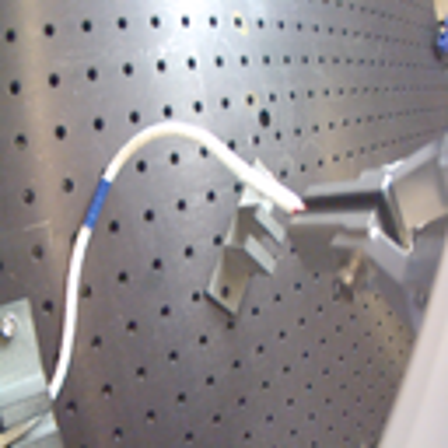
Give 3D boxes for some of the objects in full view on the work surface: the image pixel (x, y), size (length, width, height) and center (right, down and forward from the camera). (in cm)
1. metal bracket: [243, 253]; [7.2, 3.0, 2.9]; [1.8, 1.4, 26.6] cm

